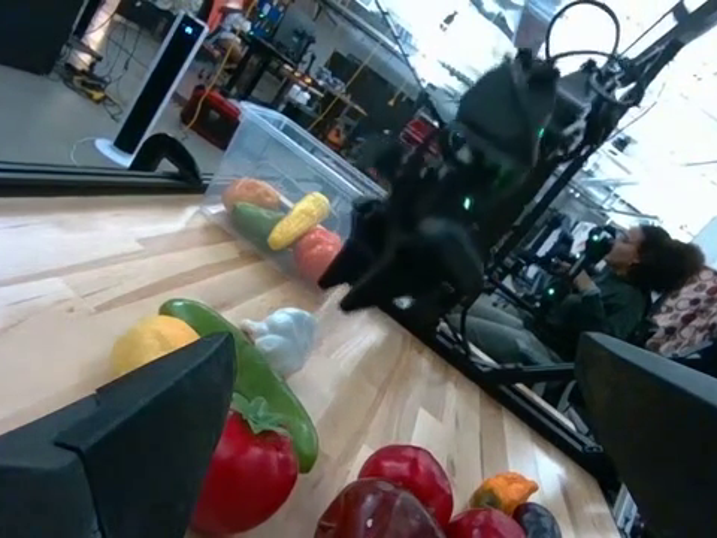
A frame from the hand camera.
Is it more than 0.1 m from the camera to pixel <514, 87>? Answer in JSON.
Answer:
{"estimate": true}
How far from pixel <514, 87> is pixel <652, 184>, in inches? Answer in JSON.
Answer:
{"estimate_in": 195.5}
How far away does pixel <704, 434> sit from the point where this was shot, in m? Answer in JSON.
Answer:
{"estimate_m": 0.071}
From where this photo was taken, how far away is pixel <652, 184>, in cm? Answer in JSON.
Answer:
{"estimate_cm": 449.0}
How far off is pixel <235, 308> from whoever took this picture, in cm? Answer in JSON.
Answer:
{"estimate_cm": 49.3}
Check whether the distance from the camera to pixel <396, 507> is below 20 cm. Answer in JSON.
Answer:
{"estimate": false}
